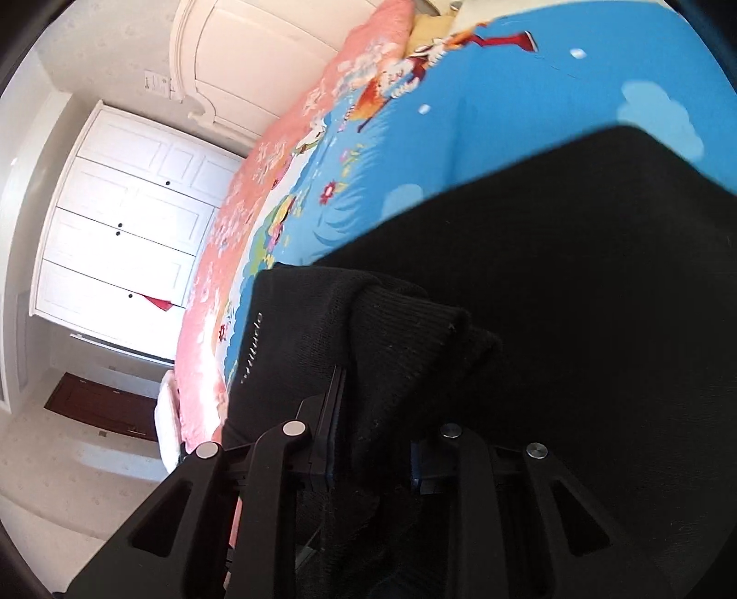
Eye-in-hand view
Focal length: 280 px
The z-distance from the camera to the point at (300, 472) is 0.06 meters.
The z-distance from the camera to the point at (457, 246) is 0.13 meters.
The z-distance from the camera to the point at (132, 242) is 1.47 meters.
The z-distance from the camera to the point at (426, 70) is 0.25 meters.
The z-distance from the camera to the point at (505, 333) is 0.10 meters.
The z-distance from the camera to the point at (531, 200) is 0.10 meters.
